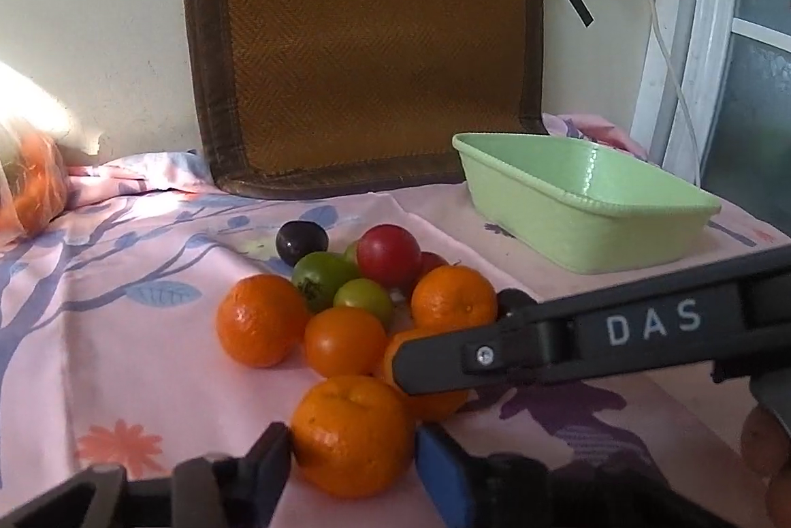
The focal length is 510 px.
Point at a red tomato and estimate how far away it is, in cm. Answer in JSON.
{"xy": [388, 252], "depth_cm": 22.6}
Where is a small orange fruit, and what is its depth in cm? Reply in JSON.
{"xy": [350, 424], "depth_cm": 13.9}
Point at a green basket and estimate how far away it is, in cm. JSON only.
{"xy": [588, 206], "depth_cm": 26.0}
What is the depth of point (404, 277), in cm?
23.0
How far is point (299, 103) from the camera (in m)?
0.433
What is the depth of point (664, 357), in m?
0.086
